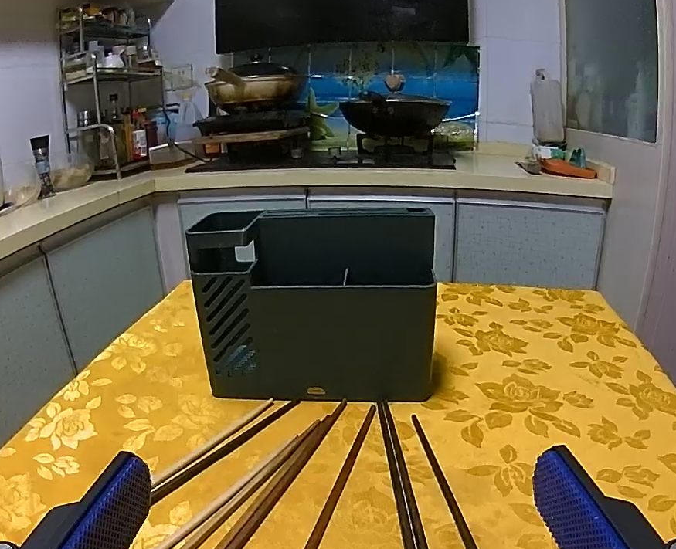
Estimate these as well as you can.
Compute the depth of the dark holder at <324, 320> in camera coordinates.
Estimated at 40.1 cm.
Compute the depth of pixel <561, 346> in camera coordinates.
Estimated at 50.5 cm.
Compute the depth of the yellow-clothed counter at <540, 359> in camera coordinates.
Estimated at 48.0 cm.
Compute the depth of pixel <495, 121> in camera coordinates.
Estimated at 153.5 cm.
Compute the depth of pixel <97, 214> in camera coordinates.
Estimated at 101.9 cm.
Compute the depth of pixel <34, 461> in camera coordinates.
Estimated at 33.7 cm.
